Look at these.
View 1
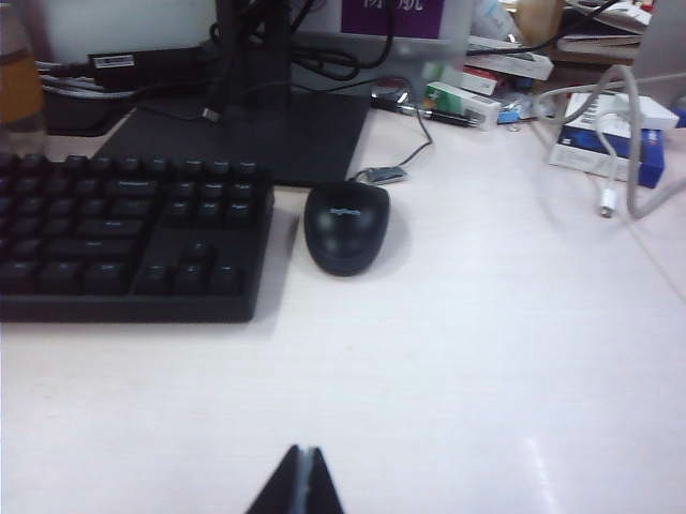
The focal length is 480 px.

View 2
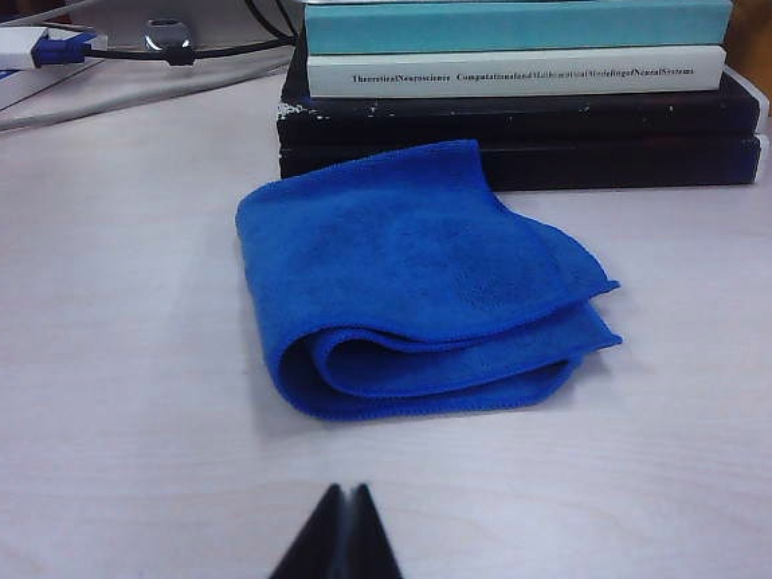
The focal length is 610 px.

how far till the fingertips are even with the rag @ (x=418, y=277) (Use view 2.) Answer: 7.2 in
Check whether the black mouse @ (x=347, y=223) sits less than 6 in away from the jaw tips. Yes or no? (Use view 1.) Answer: no
